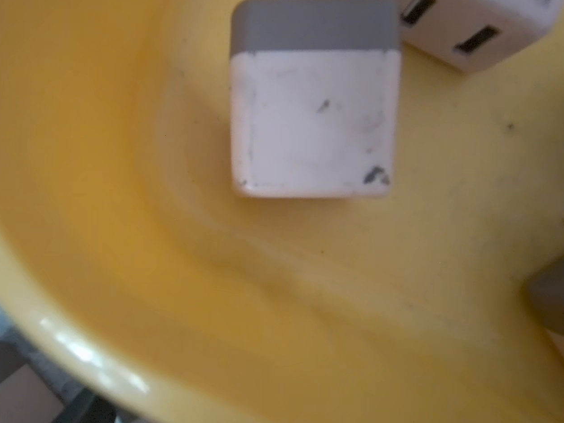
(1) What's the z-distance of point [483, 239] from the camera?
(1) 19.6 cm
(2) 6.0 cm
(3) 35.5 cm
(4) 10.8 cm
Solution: 4
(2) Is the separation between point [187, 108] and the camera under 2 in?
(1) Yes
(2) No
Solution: 2
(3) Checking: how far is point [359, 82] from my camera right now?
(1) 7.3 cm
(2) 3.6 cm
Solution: 1
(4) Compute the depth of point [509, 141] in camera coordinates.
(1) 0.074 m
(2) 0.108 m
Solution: 2
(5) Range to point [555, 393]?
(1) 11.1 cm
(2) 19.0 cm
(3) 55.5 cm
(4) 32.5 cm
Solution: 1
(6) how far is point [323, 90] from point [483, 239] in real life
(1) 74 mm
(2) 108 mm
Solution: 1
